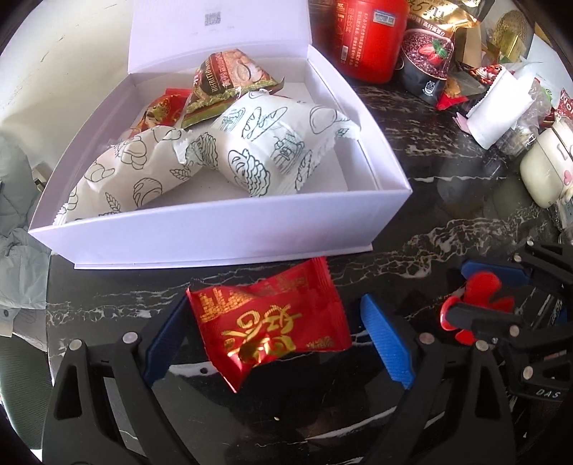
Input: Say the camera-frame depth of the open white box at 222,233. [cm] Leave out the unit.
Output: 9.4
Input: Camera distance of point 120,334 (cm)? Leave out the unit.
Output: 10.2
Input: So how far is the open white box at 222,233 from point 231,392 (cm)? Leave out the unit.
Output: 8.6
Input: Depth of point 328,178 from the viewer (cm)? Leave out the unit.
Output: 15.3
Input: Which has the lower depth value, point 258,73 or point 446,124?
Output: point 258,73
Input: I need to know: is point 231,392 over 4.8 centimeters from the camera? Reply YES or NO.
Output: YES
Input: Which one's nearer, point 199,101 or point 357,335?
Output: point 357,335
